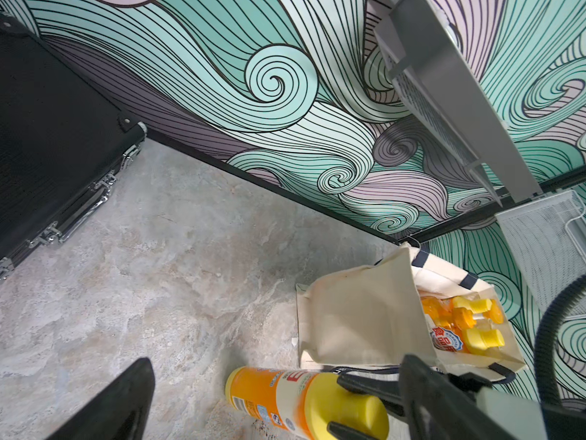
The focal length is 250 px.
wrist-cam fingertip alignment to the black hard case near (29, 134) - 282 millimetres left, 47 millimetres up
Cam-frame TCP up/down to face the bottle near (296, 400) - down
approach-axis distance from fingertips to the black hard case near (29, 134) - 233 millimetres
